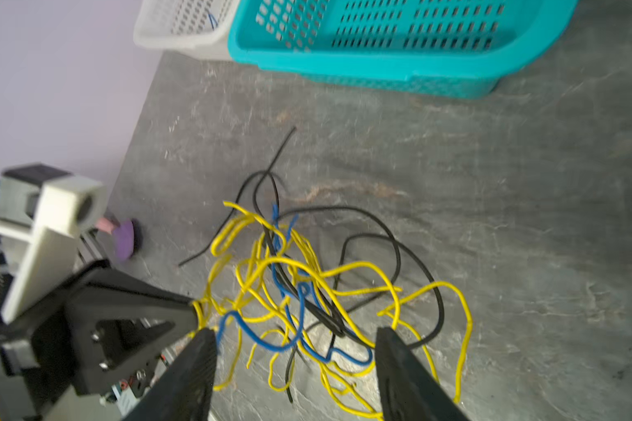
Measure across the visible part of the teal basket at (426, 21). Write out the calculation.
True span ≈ 25.5 cm
Edge pixels: (233, 23), (566, 23)
Span in the image = 566 − 233 = 333 px
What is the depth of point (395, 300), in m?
0.219
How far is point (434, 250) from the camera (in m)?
0.231
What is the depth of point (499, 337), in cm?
19.7
